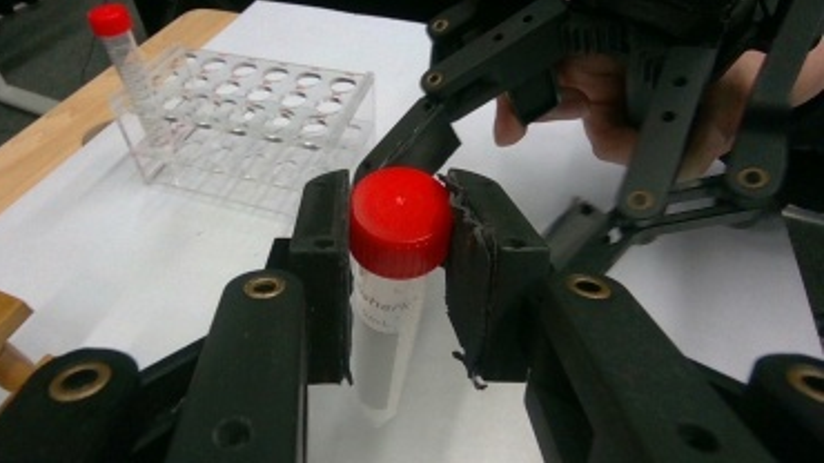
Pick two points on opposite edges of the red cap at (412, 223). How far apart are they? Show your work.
Real span: about 1.7 cm
Endpoints: (350, 223), (450, 223)
Span in pixels = 450 - 350 = 100 px
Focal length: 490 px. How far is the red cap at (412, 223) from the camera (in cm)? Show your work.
Distance from the camera = focal length * real span / span in pixels = 490 * 1.7 / 100 = 8.3 cm
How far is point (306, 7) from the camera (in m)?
0.55
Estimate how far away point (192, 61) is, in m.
0.35
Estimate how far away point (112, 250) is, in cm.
31.4
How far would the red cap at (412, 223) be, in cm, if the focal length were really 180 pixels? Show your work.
Distance from the camera = focal length * real span / span in pixels = 180 * 1.7 / 100 = 3.1 cm
